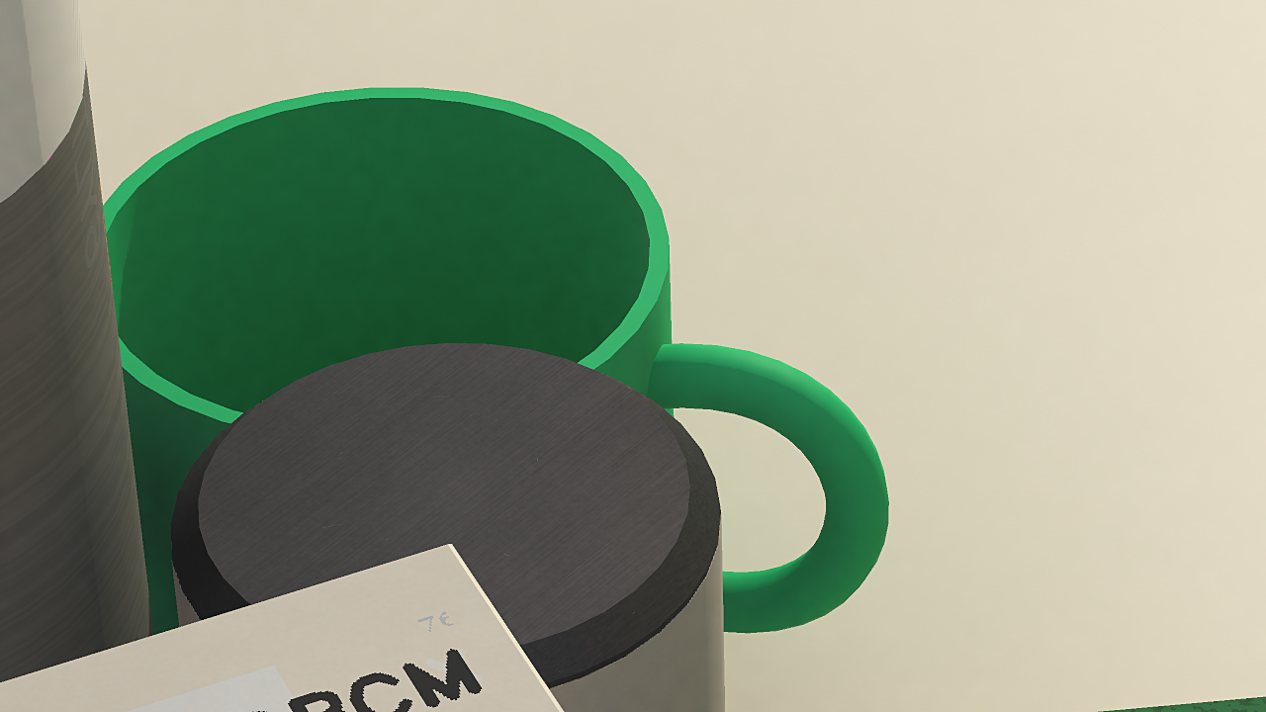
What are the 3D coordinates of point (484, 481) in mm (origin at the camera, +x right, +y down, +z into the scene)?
(-20, 17, 620)

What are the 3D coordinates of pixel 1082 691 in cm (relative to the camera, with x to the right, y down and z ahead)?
(7.3, 5.4, 74.8)

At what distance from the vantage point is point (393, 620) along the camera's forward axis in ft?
1.74

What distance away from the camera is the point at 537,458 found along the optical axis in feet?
2.05

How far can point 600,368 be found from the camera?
2.276ft

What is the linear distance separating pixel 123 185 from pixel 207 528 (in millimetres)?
132

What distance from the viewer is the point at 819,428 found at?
706 mm

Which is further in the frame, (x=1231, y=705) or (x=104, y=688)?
(x=1231, y=705)

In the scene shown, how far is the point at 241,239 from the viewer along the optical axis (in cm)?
75.9

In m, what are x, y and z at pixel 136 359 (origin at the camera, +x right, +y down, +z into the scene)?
(-0.075, 0.001, 0.697)

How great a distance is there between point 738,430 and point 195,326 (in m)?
0.10

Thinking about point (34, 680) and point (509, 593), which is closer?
point (34, 680)

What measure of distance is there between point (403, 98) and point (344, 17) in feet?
0.53

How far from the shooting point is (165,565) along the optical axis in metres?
0.71

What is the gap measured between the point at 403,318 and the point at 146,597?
0.381 feet

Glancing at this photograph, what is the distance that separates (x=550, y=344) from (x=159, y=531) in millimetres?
90

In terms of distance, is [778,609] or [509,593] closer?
[509,593]

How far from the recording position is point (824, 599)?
2.382ft

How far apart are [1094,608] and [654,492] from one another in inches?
6.52

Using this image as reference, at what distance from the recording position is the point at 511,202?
75.8cm

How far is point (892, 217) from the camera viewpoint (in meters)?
0.85

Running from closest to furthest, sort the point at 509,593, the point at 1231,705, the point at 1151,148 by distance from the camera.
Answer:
1. the point at 509,593
2. the point at 1231,705
3. the point at 1151,148

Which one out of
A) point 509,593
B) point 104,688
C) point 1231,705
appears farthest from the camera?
point 1231,705
